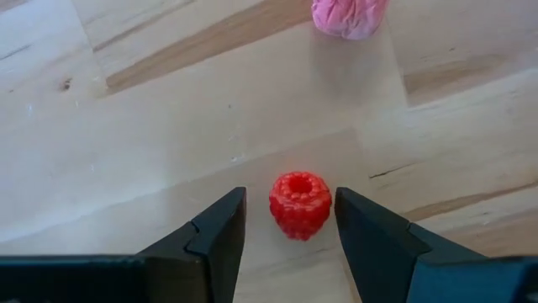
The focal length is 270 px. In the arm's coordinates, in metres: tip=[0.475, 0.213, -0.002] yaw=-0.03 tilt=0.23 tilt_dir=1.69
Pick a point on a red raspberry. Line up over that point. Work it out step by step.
Red raspberry: at (299, 204)
Where the gripper would land: (296, 201)
Offset right in the picture ≈ 0.001 m
Offset up in the picture ≈ 0.002 m
Picture right, in the arm's axes = (cos(yaw), sin(yaw)) = (cos(-0.03), sin(-0.03)) = (1.000, -0.030)
Picture up, in the arm's axes = (-sin(yaw), cos(yaw)) = (0.030, 1.000)
Move = offset right × picture right + offset up × picture up = 0.001 × (1.000, -0.030) + 0.002 × (0.030, 1.000) = (0.001, 0.002) m
New position = tip + move = (0.475, 0.213) + (0.001, 0.002) = (0.476, 0.215) m
Distance to move = √(0.001² + 0.002²) = 0.002 m
Lined up before the move (within 0.02 m)? 0.002 < 0.02, so yes
